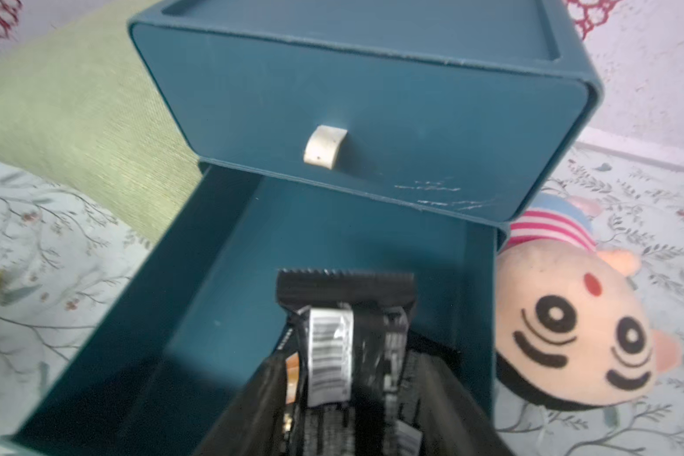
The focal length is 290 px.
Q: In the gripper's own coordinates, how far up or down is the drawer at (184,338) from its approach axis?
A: Down: 6.9cm.
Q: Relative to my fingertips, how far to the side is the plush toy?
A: Right: 13.9cm.
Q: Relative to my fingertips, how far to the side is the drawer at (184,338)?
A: Left: 11.1cm.
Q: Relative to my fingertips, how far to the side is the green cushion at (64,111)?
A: Left: 26.8cm.
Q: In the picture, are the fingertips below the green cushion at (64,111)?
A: Yes.
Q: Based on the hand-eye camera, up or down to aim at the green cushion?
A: Up.
